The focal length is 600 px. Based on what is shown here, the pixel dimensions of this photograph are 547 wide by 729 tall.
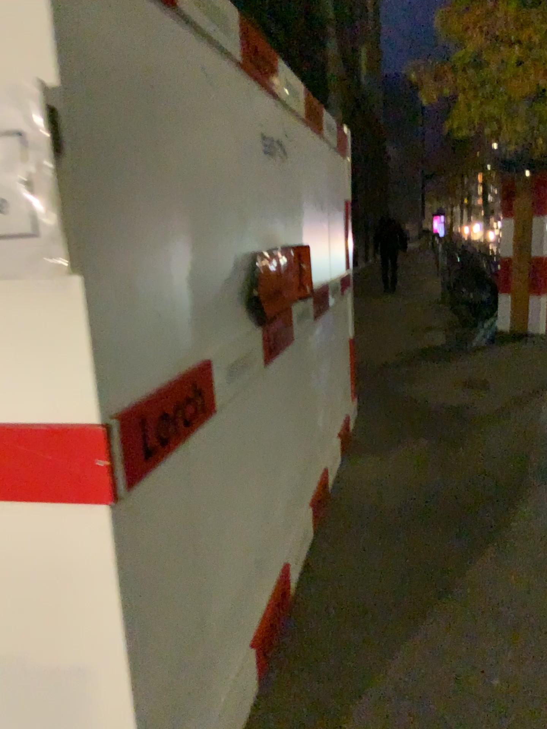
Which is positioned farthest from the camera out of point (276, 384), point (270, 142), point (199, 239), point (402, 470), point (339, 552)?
point (402, 470)

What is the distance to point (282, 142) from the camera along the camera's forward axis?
2461 millimetres

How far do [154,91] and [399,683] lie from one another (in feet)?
6.05

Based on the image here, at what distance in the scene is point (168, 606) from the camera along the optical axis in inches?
56.1

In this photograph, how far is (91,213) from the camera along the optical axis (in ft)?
3.40

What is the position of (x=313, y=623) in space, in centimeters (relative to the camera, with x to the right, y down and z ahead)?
(15, 100, 226)

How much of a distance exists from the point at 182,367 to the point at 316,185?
203 cm

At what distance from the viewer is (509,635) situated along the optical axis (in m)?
2.17

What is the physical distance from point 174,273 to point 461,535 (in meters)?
2.12

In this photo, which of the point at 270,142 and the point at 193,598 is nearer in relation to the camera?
the point at 193,598

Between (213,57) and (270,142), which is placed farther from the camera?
(270,142)

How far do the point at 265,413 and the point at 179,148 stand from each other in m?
1.09

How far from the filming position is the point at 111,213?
3.52 feet

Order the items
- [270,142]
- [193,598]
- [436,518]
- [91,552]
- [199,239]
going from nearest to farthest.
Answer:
1. [91,552]
2. [193,598]
3. [199,239]
4. [270,142]
5. [436,518]

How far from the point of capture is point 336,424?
453 centimetres

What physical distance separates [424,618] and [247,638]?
0.77 metres

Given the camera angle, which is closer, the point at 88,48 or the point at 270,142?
the point at 88,48

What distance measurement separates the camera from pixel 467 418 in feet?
15.0

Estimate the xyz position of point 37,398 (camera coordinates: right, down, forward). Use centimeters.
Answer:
(-43, 8, 111)

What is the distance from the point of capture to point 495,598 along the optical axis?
238 centimetres

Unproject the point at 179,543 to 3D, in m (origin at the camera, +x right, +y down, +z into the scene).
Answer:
(-0.22, 0.45, 1.46)

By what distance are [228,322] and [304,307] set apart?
4.77ft

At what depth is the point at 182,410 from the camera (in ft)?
4.67
